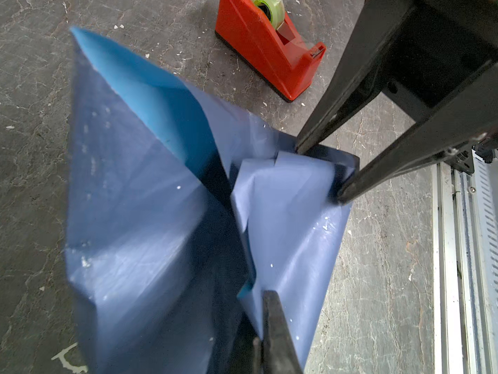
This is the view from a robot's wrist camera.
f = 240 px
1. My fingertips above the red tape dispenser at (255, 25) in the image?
no
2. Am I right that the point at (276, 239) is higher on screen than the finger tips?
yes
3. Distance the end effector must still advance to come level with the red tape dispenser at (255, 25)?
28.8 centimeters
